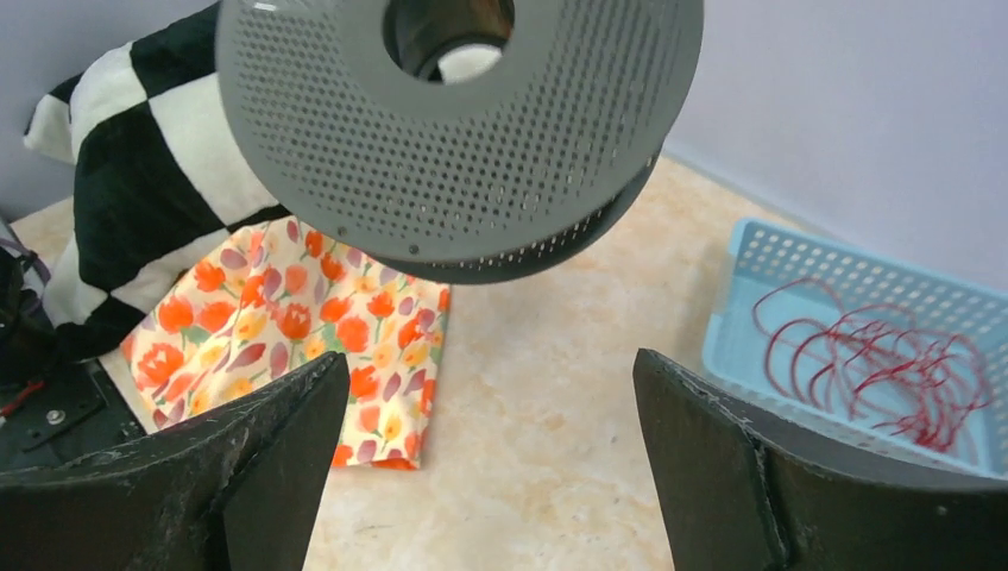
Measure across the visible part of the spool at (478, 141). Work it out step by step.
True size: about 16.8 cm
Edge pixels: (237, 141), (662, 141)
Apparent size = 662 - 237 = 425 px
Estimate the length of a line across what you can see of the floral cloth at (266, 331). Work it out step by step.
True size: about 28.8 cm
Edge pixels: (157, 308), (436, 368)
Apparent size = sqrt((436 - 157)^2 + (368 - 308)^2) = 285 px
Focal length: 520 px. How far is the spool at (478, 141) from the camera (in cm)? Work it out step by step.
Distance from the camera = focal length * true size / apparent size = 520 * 16.8 / 425 = 20.6 cm
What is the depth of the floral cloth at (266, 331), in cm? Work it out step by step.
Distance from the camera = focal length * true size / apparent size = 520 * 28.8 / 285 = 52.5 cm
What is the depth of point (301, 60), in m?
0.209
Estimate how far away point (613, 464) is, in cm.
47.3
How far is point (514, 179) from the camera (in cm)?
19.3
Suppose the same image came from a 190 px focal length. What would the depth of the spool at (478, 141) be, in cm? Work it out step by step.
Distance from the camera = focal length * true size / apparent size = 190 * 16.8 / 425 = 7.5 cm
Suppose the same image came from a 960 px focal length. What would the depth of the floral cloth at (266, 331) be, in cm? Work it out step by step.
Distance from the camera = focal length * true size / apparent size = 960 * 28.8 / 285 = 97.0 cm
